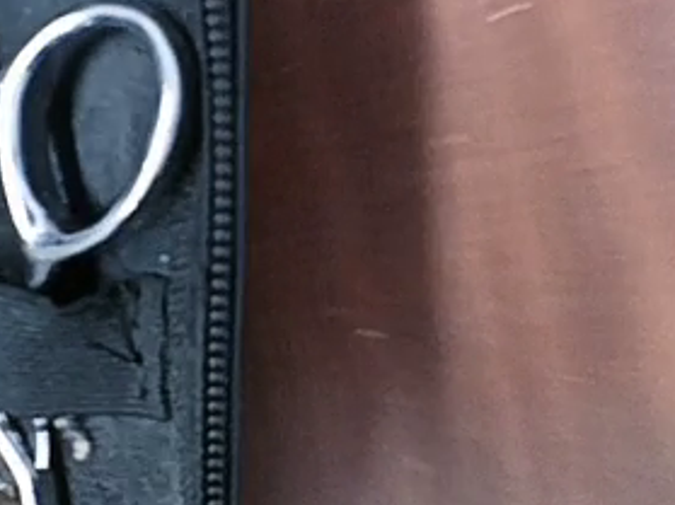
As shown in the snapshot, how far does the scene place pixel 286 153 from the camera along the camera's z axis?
12.8 cm

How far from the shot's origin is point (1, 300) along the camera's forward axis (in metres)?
0.110

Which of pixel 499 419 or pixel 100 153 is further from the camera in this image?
pixel 499 419

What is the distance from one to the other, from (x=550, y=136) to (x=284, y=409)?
6.3 cm

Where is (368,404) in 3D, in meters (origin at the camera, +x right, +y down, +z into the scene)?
(0.006, 0.026, 0.138)

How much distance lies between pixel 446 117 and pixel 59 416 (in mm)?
74

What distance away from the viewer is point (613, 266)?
0.436 feet

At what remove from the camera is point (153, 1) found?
0.313 feet

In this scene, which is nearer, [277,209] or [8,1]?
[8,1]

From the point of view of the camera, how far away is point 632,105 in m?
0.127

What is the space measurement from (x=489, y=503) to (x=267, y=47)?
88 millimetres

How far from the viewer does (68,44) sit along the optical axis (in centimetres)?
10.0

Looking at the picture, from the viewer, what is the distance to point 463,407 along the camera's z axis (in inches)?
5.44

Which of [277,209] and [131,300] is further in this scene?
[277,209]

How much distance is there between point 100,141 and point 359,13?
0.149 feet

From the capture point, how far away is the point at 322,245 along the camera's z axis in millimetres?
131

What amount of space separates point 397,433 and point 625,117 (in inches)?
2.54

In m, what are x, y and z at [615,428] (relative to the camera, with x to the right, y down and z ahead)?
(0.050, 0.032, 0.140)

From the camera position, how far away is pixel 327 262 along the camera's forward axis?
132 mm

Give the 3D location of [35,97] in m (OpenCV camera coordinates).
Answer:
(-0.040, -0.020, 0.103)
